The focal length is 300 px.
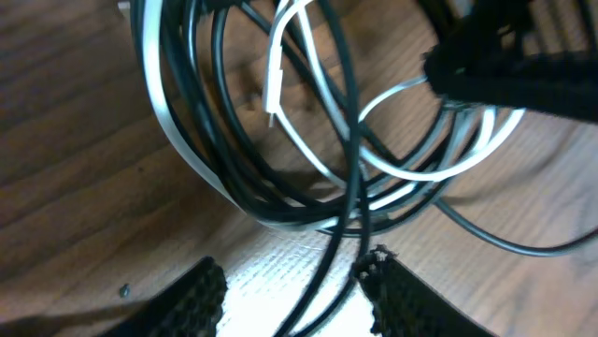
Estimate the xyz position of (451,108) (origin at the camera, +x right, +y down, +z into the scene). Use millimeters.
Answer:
(61, -25, 122)

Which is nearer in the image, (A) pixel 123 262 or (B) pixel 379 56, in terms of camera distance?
(A) pixel 123 262

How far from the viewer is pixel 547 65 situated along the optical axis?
0.298 ft

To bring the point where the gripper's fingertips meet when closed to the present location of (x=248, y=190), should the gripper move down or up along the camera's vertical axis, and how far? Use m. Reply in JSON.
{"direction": "up", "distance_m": 0.025}

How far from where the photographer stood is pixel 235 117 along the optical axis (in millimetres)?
132

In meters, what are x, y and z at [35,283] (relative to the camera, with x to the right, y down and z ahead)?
(-0.097, 0.042, 0.110)

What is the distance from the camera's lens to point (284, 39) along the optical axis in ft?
0.468

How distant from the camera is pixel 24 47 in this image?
0.110 meters

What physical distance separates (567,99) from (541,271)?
0.560 ft

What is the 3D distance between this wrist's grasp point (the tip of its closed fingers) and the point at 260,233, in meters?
0.046

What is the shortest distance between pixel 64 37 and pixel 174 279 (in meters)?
0.103

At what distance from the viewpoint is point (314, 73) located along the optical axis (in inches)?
5.29

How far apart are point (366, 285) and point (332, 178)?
54 millimetres

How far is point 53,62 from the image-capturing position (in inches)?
4.44

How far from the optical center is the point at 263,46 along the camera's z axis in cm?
14.0

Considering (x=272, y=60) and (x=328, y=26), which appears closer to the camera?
(x=272, y=60)

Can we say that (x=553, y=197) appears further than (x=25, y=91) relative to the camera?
Yes

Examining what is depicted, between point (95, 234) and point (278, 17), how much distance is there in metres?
0.112

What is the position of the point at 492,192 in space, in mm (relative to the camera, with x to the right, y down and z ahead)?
(118, 14, 186)

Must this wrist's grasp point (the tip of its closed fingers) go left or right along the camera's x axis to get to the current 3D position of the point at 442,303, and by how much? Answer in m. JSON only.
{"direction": "right", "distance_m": 0.031}

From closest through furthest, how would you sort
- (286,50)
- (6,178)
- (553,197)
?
(6,178) < (286,50) < (553,197)

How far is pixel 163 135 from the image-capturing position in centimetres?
12.5

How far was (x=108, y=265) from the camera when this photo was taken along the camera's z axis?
11.8 centimetres

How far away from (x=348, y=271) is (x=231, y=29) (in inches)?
5.00

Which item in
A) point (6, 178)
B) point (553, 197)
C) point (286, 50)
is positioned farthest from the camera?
point (553, 197)

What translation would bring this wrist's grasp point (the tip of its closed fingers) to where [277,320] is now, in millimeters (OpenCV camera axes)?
(-10, 36, 45)

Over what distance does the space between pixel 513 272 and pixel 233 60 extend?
0.209m
